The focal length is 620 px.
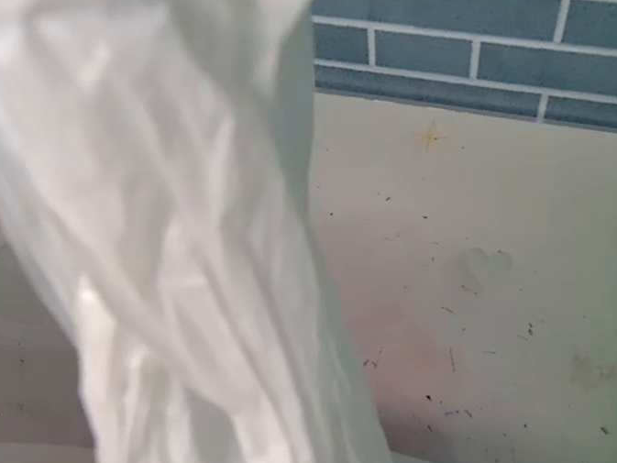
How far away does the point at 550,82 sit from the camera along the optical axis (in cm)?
54.3

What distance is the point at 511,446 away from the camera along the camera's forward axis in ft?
1.187

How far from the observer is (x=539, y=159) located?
506 mm

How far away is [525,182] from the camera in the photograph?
0.493 m

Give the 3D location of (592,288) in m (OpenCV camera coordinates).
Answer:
(0.199, 0.039, 0.426)

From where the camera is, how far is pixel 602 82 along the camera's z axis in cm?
52.7

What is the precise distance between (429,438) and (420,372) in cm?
4.4

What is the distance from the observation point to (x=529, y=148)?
51.7 centimetres

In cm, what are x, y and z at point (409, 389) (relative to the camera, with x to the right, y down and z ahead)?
(6.7, 9.9, 39.4)

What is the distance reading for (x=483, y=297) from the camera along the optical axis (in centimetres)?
43.2

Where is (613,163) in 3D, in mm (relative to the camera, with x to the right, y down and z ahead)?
(242, -46, 496)

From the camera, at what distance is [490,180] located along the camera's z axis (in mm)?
499

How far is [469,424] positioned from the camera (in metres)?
0.373
